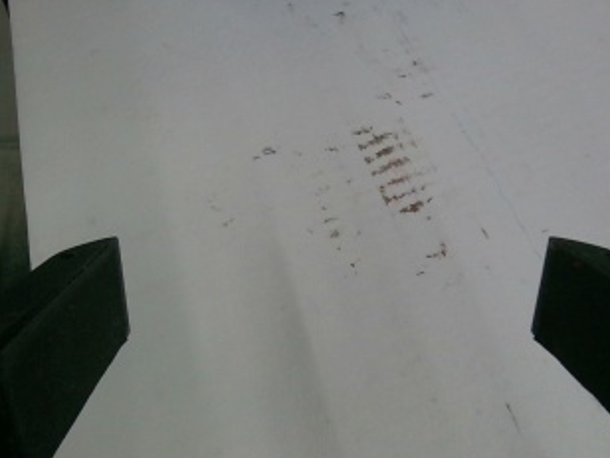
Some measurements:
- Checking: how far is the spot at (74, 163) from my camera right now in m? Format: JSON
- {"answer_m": 0.286}
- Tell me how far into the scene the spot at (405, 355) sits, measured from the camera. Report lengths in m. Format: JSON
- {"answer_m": 0.243}
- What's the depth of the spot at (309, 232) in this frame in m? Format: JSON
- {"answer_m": 0.272}
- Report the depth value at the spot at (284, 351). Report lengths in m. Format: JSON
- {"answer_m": 0.242}
